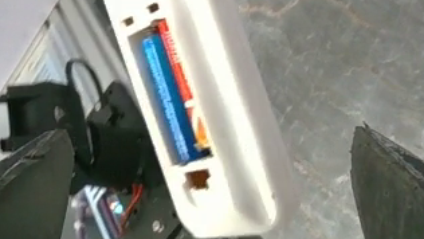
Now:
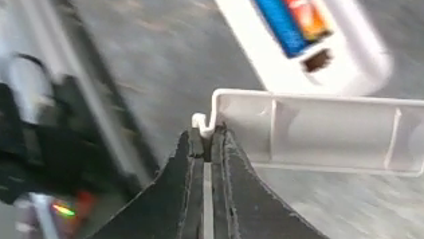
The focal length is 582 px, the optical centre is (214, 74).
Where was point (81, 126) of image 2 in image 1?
[131, 126]
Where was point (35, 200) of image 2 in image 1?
[88, 198]
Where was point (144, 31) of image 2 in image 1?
hidden
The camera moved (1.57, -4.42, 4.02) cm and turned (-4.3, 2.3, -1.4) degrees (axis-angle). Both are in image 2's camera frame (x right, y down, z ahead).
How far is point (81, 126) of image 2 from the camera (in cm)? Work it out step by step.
In image 1: (131, 126)
Lens distortion: small
Corrected for the turn = (131, 126) rotated by (4.3, -2.3, 1.4) degrees = (107, 80)
Parallax in y = 80 - 126 = -46 px
Pixels from centre = 80 - 74 = 6 px
Depth = (focal length × move down - pixels from centre × move ahead) / parallax = (582 × (-4.42) - 6 × 4.02) / (-46) = (-2572.44 - 24.12) / (-46) = -2596.56 / (-46) = 56.4 cm
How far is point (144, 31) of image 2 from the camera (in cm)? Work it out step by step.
In image 1: hidden, so can't triangulate
Depth by eye ≈ 55.0 cm
